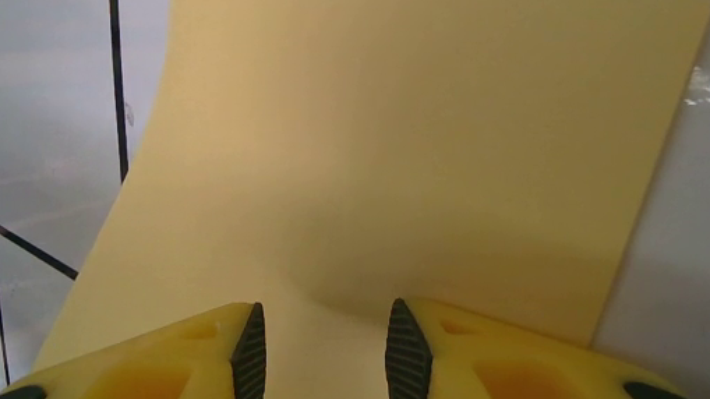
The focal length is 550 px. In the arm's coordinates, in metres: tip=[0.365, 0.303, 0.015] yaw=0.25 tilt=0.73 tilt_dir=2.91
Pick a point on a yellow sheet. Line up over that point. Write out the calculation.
Yellow sheet: at (387, 120)
Spot straight below the gripper: (360, 311)
Gap right in the picture ≈ 0.007 m
Gap up in the picture ≈ 0.034 m
Picture right, in the arm's axes = (cos(yaw), sin(yaw)) = (cos(0.25), sin(0.25)) = (0.969, 0.247)
Picture up, in the arm's axes = (-sin(yaw), cos(yaw)) = (-0.247, 0.969)
Move = gap right · picture right + gap up · picture up = 0.007 · (0.969, 0.247) + 0.034 · (-0.247, 0.969) = (-0.002, 0.035) m
New position = tip + move = (0.365, 0.303) + (-0.002, 0.035) = (0.363, 0.338) m
Distance to move = √((-0.002)² + 0.035²) = 0.035 m
Lined up to begin with (within 0.02 m)? 0.035 ≥ 0.02, so no
